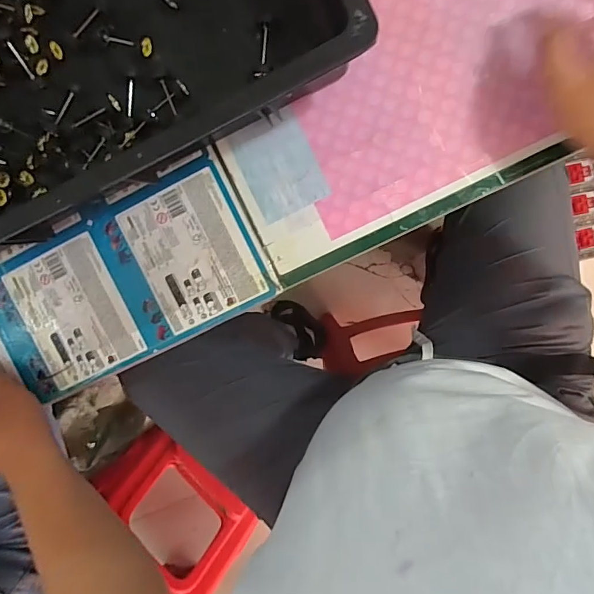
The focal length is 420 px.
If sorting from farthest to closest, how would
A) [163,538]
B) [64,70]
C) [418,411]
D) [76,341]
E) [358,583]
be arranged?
[163,538]
[76,341]
[64,70]
[418,411]
[358,583]

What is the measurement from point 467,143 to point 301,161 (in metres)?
0.15

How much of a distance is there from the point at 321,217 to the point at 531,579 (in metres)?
0.30

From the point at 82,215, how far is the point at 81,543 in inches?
12.33

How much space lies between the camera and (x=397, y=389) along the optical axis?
403 millimetres

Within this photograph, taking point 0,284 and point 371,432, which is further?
point 0,284

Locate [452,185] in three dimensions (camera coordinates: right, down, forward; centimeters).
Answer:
(14.3, -10.3, 37.7)

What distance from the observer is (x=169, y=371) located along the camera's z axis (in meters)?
0.61

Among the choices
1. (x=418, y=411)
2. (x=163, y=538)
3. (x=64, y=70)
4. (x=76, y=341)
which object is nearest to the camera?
(x=418, y=411)

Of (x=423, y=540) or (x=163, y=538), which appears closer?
(x=423, y=540)

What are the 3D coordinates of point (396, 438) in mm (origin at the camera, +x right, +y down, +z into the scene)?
(80, 111, 337)

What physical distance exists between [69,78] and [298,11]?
22.0 cm

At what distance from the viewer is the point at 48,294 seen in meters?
0.45

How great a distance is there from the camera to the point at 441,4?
354 millimetres

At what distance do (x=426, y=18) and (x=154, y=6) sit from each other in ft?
0.81

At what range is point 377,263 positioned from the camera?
110.8 cm

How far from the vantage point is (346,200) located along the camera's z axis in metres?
0.39

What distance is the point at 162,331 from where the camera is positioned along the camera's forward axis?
442 mm

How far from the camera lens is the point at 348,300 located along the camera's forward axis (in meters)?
1.14

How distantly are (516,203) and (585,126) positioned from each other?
0.614ft

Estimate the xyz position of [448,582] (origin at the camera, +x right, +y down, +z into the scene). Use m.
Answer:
(0.075, 0.139, 0.211)

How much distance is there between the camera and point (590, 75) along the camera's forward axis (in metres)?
0.28
